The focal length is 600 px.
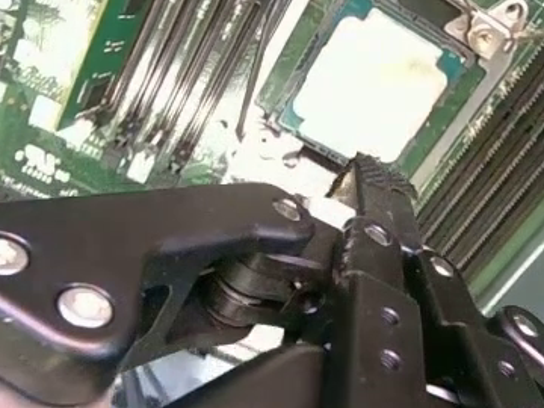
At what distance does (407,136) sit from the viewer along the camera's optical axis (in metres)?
0.212

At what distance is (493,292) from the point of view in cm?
24.3

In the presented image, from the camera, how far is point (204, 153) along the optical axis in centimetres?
23.0

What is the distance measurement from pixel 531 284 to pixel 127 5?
0.175 m

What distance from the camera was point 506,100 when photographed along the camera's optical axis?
0.210 metres

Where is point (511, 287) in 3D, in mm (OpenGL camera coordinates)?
(98, -34, -236)

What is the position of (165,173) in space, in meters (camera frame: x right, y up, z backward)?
(-0.037, 0.011, -0.219)

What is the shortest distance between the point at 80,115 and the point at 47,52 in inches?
1.25

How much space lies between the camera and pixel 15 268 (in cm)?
7.1

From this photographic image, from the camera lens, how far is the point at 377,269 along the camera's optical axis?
107 millimetres

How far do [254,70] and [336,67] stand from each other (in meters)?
0.029

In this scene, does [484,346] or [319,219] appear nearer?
[484,346]

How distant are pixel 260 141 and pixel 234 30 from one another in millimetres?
39

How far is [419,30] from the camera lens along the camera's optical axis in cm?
19.9

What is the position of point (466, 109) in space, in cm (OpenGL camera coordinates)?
(7.0, 3.4, -21.2)

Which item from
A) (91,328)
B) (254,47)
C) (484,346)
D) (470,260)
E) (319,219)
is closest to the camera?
(91,328)

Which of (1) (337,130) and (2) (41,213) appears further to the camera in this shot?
(1) (337,130)

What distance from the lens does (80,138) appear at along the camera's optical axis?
0.690 ft

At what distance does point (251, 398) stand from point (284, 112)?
0.153m

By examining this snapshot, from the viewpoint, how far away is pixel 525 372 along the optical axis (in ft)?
0.301

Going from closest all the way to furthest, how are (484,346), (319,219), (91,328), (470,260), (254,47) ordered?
(91,328) < (484,346) < (319,219) < (254,47) < (470,260)
